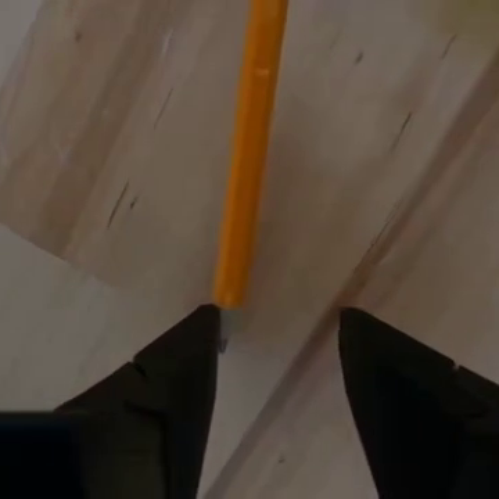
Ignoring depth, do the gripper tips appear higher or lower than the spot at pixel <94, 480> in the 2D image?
higher
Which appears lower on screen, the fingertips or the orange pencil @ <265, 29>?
the fingertips
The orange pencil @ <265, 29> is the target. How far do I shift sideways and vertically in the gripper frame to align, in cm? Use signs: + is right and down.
-0.6, -6.8
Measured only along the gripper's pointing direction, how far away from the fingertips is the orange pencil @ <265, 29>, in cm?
0.7
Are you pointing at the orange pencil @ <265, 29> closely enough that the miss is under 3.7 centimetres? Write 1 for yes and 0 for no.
0
